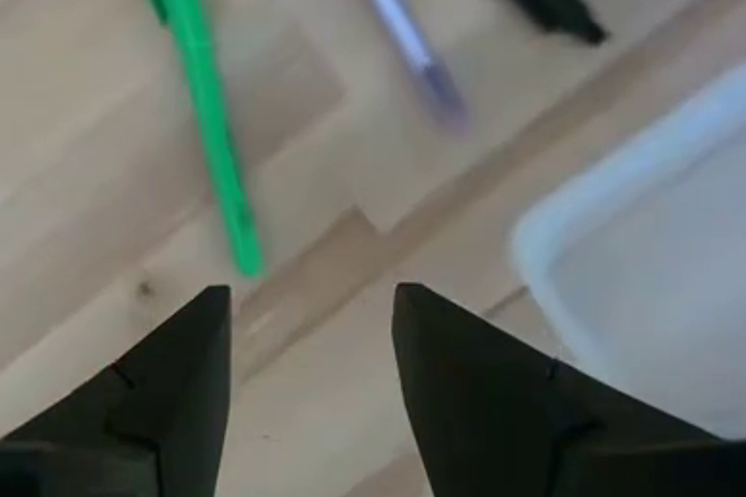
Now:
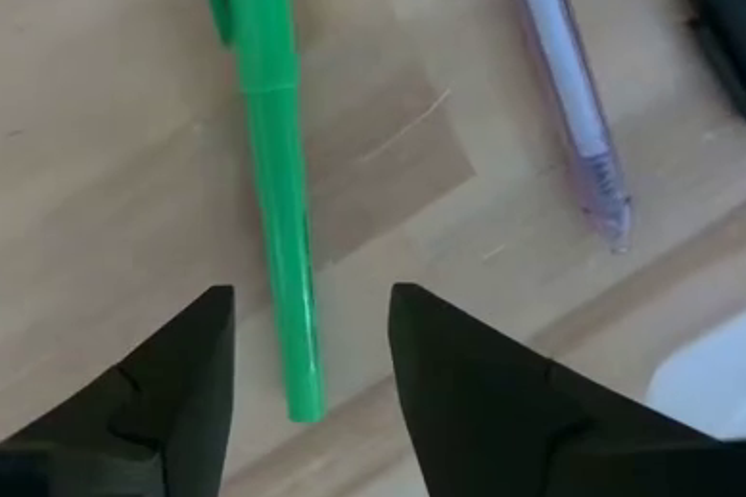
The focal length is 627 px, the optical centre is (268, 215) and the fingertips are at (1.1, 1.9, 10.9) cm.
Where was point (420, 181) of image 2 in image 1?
[310, 102]
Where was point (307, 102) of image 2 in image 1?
[222, 56]
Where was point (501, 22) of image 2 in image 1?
out of view
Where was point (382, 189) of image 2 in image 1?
[284, 108]
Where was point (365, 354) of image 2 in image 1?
[293, 228]
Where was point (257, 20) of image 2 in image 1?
[178, 6]
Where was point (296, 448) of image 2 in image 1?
[248, 306]
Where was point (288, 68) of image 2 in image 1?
[205, 31]
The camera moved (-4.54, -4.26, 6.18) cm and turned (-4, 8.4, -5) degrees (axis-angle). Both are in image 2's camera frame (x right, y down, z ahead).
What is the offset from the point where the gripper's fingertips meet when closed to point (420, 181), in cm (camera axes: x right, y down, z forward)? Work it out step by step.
Same point in image 1: (310, 102)
Lens distortion: small
Corrected for the turn = (310, 102) rotated by (4, -8.4, 5) degrees = (230, 56)
Parallax in x = 230 - 420 = -190 px
Pixels from centre = 230 - 268 = -38 px
Depth = (focal length · move right - pixels from centre · move ahead) / parallax = (627 · (-4.54) - (-38) · 6.18) / (-190) = (-2846.58 - (-234.84)) / (-190) = -2611.74 / (-190) = 13.7 cm
Right of the camera = (x - centre x) · depth / focal length = (420 - 268) · 13.7 / 627 = 3.3 cm
Down from the camera = (y - centre y) · depth / focal length = (181 - 215) · 13.7 / 627 = -0.7 cm
From the fingertips = (right, down, depth) - fingertips = (3.3, -0.7, 13.7) - (1.1, 1.9, 10.9) = (2.2, -2.6, 2.8) cm
If I closed now, would that point be between the fingertips? no
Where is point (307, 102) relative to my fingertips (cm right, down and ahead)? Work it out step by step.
Same point in image 1: (222, 56)
Lens distortion: small
Corrected for the turn = (222, 56) rotated by (4, -8.4, 5) degrees = (143, -3)
Parallax in x = 143 - 307 = -164 px
Pixels from centre = 143 - 268 = -125 px
Depth = (focal length · move right - pixels from centre · move ahead) / parallax = (627 · (-4.54) - (-125) · 6.18) / (-164) = (-2846.58 - (-772.5)) / (-164) = -2074.08 / (-164) = 12.6 cm
Right of the camera = (x - centre x) · depth / focal length = (307 - 268) · 12.6 / 627 = 0.8 cm
Down from the camera = (y - centre y) · depth / focal length = (102 - 215) · 12.6 / 627 = -2.3 cm
From the fingertips = (right, down, depth) - fingertips = (0.8, -2.3, 12.6) - (1.1, 1.9, 10.9) = (-0.3, -4.2, 1.7) cm
If I closed now, would that point be between the fingertips? no
